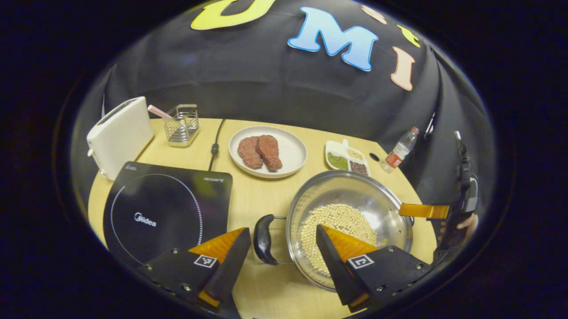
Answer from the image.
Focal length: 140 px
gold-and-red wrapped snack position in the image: no gold-and-red wrapped snack in view
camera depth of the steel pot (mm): 280
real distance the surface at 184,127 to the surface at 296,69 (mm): 428
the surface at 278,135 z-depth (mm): 439
